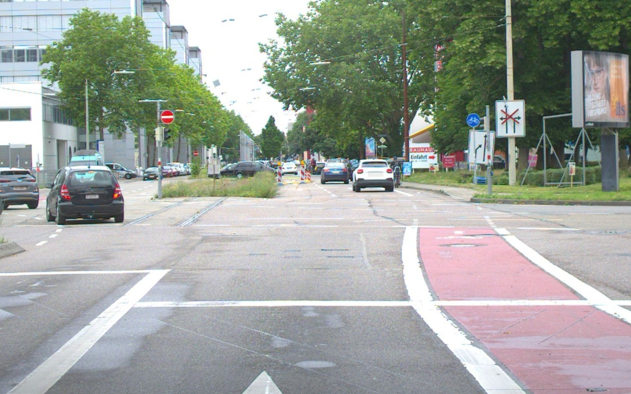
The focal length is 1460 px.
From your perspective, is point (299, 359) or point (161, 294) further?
point (161, 294)

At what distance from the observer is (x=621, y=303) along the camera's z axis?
1580cm

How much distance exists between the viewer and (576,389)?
10120mm

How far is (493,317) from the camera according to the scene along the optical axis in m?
14.5

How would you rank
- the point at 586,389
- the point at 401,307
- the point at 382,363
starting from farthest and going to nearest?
the point at 401,307
the point at 382,363
the point at 586,389

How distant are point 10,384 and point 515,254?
47.8 ft

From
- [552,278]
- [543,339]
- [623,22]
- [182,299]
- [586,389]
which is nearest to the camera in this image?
[586,389]

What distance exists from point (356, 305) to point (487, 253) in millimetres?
8682

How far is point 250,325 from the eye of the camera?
14.0 m

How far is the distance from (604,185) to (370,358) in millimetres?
48309

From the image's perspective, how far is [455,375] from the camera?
10716 millimetres

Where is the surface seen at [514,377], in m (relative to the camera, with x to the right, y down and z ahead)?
(1.44, 1.29, 10.59)

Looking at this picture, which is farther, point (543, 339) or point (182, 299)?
point (182, 299)

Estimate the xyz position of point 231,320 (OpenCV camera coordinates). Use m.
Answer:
(-0.82, 1.20, 14.33)

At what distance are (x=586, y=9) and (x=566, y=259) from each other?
5814 centimetres

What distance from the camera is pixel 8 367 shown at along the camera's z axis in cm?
1125

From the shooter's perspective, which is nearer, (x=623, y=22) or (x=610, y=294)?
(x=610, y=294)

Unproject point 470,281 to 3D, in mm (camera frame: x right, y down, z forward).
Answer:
(1955, 1066, 18481)

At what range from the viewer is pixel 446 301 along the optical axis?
639 inches

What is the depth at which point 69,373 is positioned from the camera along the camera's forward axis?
35.8ft

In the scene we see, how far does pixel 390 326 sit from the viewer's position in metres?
13.8

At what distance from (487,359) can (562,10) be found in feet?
231

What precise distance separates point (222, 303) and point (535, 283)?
442 centimetres
